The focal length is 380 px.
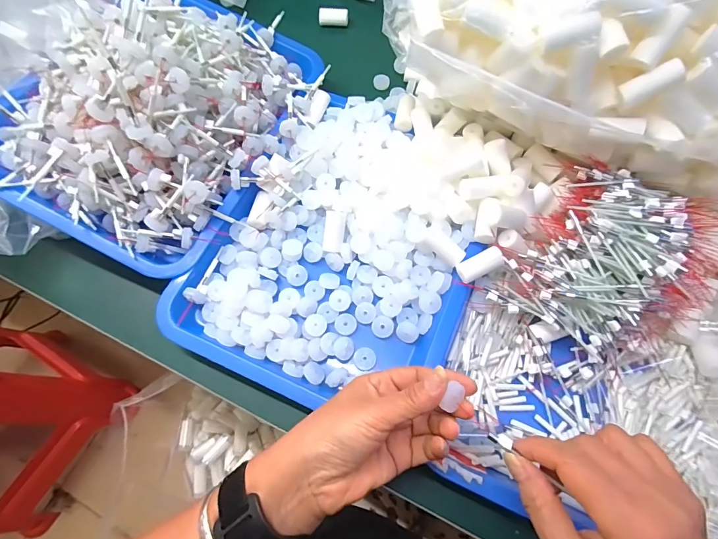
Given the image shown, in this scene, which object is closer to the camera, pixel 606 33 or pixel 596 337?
pixel 606 33

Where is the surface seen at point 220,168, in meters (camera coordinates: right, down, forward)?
(-0.143, -0.105, 0.391)

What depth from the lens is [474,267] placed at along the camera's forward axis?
13.48 inches

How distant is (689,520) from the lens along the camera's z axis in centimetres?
19.2

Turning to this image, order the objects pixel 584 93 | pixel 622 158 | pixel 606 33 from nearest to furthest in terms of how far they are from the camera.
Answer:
pixel 606 33 < pixel 584 93 < pixel 622 158

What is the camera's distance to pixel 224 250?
0.385 meters

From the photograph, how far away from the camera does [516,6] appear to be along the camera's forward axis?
0.941 feet

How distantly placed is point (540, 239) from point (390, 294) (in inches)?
6.18

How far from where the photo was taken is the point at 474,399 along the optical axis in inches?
13.09

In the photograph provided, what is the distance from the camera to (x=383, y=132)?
41.9 centimetres

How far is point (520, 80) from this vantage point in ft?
1.024

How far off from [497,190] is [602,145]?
3.84 inches

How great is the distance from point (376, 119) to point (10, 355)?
1422 mm

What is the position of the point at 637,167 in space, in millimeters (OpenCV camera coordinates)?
(259, -95, 350)

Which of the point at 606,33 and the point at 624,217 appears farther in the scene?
the point at 624,217

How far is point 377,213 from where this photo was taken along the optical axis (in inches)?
15.30

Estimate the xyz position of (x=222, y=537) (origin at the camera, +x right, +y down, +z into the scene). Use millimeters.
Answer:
(-82, 162, 229)

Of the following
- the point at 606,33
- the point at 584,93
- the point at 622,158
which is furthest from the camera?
the point at 622,158

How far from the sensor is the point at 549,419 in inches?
13.05

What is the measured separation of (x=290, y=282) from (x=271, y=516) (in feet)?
0.674

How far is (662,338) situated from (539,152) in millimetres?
207

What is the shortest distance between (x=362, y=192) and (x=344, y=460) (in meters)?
0.257

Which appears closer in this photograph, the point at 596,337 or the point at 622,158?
the point at 596,337
